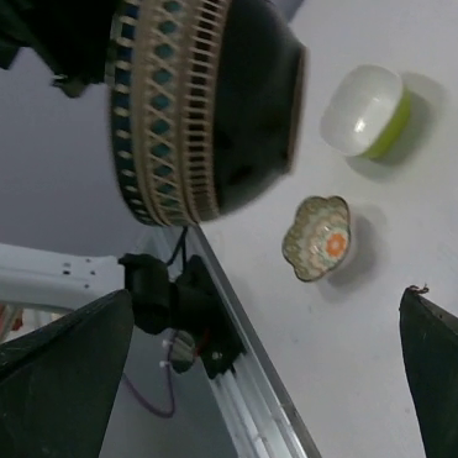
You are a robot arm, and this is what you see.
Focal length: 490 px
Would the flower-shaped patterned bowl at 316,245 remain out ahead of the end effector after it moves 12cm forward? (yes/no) Yes
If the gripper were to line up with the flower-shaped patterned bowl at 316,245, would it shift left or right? right
